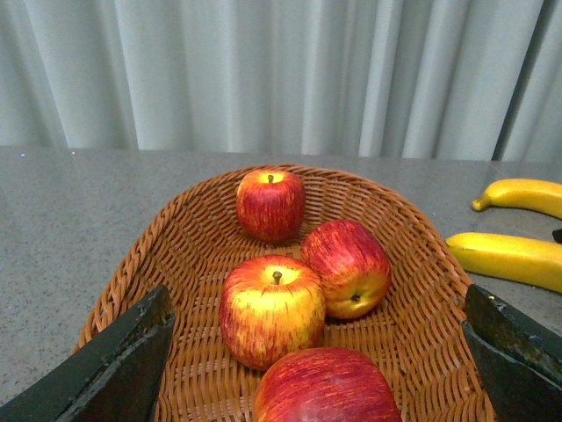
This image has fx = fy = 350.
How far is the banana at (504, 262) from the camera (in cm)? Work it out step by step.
Real size ~ 4.1 cm
Endpoints: (501, 277), (510, 236)
Size in pixels = sqrt((510 - 501)**2 + (277 - 236)**2) = 42 px
Depth = focal length * real size / size in pixels = 350 * 4.1 / 42 = 34.2 cm
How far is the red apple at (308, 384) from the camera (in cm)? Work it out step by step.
Real size ~ 6.1 cm
Endpoints: (259, 384), (387, 384)
Size in pixels = 387 - 259 = 128 px
Depth = focal length * real size / size in pixels = 350 * 6.1 / 128 = 16.7 cm
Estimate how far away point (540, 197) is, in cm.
44.9
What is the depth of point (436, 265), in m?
0.260
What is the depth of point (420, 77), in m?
0.571
